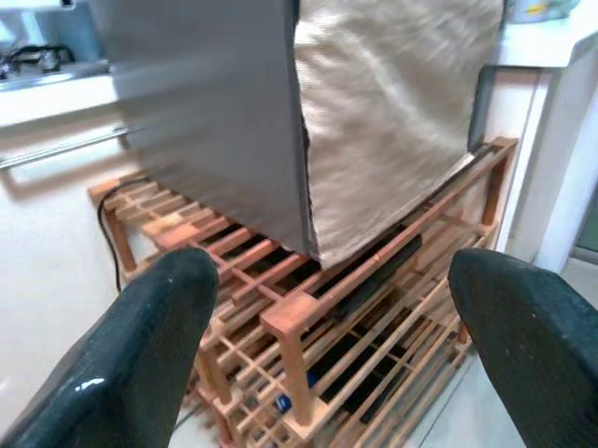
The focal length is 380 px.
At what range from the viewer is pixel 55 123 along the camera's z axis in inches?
22.53

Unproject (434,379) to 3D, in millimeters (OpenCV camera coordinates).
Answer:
(327, 389, 943)

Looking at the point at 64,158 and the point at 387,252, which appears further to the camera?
the point at 64,158

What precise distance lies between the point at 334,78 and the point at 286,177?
0.305 feet

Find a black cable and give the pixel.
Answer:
(110,244)

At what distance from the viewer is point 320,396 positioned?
1.650ft

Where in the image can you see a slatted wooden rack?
[373, 307]

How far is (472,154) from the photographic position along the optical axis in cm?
60.7

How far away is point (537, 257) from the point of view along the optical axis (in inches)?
48.89

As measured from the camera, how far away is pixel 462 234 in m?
0.762

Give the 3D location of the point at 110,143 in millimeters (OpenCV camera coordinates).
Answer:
(-329, -137, 644)

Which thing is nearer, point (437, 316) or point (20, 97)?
point (20, 97)

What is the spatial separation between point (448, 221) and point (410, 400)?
0.416m

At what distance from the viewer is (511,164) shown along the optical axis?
0.712 meters

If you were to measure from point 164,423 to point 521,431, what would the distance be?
69mm

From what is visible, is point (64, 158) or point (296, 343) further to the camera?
point (64, 158)

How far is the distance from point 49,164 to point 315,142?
1.603ft

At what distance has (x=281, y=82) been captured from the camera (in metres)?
0.296

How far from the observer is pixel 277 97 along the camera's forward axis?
30.5 centimetres
